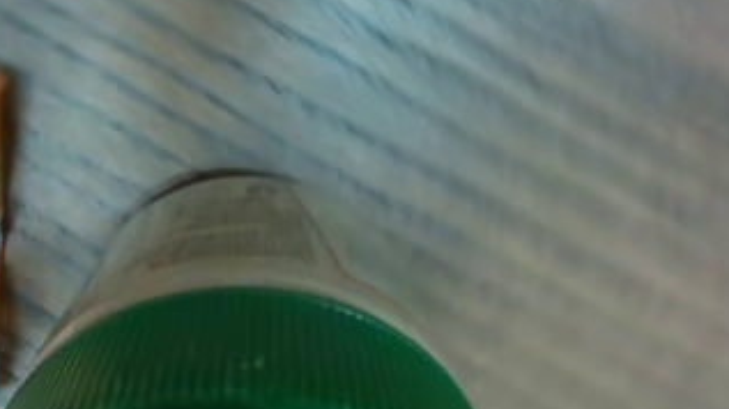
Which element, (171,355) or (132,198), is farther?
(132,198)

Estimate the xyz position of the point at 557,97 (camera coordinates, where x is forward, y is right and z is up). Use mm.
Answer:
(161, 39, 22)

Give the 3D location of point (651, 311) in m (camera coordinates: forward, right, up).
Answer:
(0.176, 0.063, -0.024)

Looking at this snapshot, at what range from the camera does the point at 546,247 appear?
16.7 cm

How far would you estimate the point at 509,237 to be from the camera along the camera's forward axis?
0.542 feet

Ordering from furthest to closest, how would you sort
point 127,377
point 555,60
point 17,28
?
1. point 555,60
2. point 17,28
3. point 127,377

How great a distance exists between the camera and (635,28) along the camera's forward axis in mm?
162

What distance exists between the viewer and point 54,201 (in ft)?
0.47

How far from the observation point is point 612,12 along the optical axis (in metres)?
0.16

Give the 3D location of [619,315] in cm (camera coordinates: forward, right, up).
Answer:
(17.4, 5.6, -2.5)

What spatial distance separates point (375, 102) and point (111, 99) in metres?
0.05

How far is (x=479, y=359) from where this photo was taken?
6.66 inches

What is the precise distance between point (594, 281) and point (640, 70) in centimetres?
4.6

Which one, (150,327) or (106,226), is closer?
(150,327)

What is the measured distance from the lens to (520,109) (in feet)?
0.53

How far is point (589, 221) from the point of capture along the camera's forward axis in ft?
0.55

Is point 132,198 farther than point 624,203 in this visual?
No

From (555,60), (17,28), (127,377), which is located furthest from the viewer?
(555,60)

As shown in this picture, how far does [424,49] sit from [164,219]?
62 mm

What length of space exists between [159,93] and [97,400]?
0.300 feet

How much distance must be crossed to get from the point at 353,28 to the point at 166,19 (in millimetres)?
36

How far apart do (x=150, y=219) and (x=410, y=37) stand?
0.06m

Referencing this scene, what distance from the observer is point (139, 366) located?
0.216 ft
